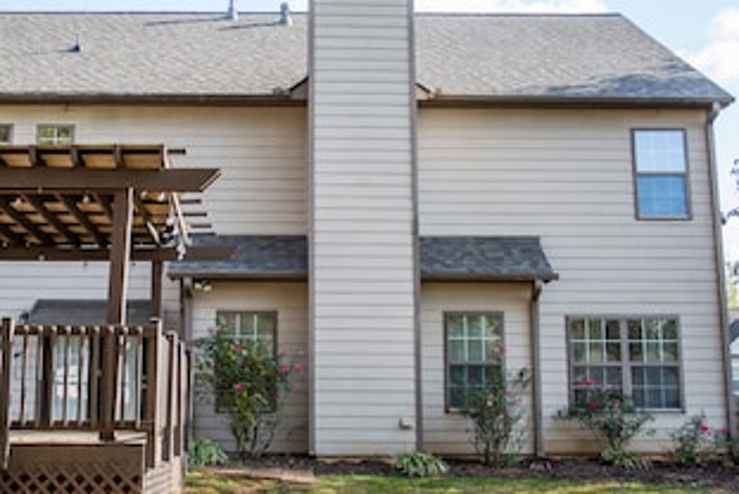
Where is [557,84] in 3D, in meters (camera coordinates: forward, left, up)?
(15.95, -3.04, 2.67)

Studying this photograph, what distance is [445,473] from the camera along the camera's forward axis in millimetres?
13386

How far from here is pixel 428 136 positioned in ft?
51.1

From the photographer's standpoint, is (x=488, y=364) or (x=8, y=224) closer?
(x=8, y=224)

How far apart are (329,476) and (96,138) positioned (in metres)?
6.54

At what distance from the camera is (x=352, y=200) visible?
46.8 feet

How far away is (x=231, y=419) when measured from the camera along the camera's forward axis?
13993 millimetres

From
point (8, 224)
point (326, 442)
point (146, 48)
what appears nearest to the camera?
point (8, 224)

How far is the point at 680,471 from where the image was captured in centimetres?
1446

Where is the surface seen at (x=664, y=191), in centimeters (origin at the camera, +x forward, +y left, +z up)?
(1581, -467, 90)

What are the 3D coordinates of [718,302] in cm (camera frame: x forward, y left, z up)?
(1548, -538, -86)

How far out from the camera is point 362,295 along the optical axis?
555 inches

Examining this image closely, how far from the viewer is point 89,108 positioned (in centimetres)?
1500

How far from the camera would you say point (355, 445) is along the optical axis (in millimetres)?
13883

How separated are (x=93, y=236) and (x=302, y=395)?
4405mm

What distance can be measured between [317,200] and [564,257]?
13.5 ft

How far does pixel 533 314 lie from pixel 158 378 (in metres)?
8.25

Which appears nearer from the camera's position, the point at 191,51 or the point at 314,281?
the point at 314,281

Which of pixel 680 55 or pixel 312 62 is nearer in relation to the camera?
pixel 312 62

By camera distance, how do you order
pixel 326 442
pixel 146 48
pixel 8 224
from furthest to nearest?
pixel 146 48 → pixel 326 442 → pixel 8 224

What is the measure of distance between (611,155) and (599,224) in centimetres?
116

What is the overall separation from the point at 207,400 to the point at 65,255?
12.5 ft

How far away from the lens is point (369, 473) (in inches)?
514
